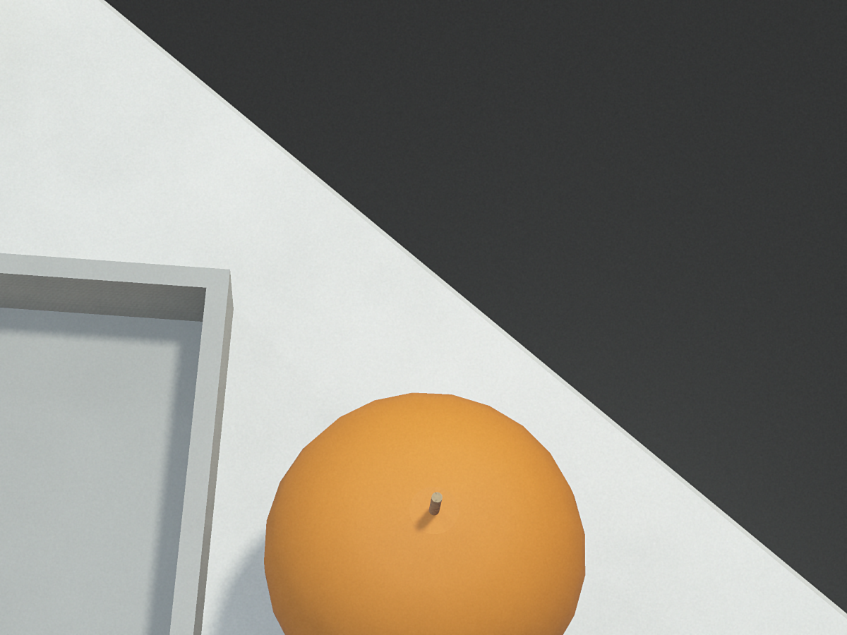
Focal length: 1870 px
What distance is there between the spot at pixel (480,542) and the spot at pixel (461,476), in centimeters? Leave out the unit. 1.7
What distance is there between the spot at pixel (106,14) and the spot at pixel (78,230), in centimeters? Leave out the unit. 7.3
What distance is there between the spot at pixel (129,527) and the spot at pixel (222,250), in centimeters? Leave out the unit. 8.7
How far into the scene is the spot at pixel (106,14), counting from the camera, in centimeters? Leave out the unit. 57.0
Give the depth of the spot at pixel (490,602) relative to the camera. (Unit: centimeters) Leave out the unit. 43.6
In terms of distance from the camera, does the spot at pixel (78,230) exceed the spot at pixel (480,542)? Yes.
